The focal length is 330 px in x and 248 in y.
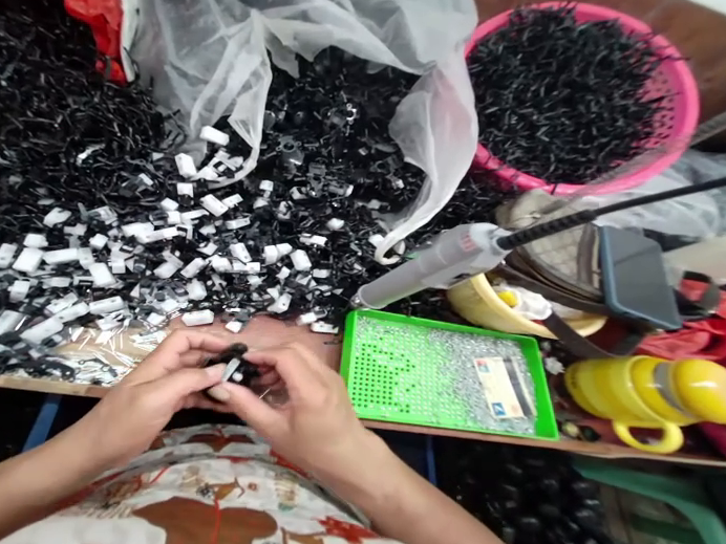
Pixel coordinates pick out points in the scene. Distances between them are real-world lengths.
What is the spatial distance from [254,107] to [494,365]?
0.494 meters

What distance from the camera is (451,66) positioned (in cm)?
40.6

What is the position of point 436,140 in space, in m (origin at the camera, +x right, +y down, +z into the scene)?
(0.079, -0.202, 0.414)

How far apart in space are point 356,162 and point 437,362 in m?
0.359

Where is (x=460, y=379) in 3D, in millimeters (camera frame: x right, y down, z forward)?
(110, 170, 428)

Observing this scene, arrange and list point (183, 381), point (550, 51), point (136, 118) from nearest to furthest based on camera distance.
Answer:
point (183, 381) < point (136, 118) < point (550, 51)

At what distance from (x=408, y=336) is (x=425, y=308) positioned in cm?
5.4

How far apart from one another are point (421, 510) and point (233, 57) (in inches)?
22.50

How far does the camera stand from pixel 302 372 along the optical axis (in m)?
0.230

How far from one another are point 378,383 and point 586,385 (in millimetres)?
271

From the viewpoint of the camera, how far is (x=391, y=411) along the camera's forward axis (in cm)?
37.5

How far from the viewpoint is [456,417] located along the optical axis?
1.328 feet

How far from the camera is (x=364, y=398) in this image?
14.56 inches

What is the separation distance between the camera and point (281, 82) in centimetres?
43.9

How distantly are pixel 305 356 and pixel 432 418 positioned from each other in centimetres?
22.7

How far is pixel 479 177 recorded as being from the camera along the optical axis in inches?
20.15

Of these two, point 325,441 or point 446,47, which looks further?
point 446,47

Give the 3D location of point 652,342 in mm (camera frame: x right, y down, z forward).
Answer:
(358, 122, 516)

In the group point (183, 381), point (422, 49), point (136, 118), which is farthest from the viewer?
point (422, 49)

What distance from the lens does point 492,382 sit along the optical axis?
44.0 centimetres

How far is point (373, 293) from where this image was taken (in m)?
0.342

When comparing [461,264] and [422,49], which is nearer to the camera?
[461,264]

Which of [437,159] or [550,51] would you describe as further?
[550,51]
